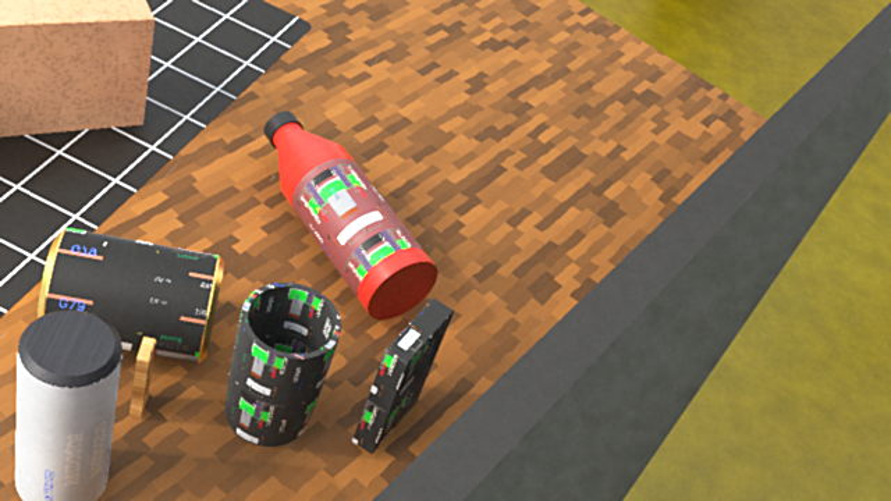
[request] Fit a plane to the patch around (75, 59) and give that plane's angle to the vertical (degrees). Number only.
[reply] 0
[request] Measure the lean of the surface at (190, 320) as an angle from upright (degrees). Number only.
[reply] 33
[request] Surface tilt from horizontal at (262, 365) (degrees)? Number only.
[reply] 90
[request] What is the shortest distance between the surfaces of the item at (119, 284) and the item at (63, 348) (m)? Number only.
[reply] 0.063
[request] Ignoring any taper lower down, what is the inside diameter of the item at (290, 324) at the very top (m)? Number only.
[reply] 0.055
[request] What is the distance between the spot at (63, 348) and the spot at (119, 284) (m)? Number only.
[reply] 0.130
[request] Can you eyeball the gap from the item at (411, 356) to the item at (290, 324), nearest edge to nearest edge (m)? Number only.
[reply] 0.030
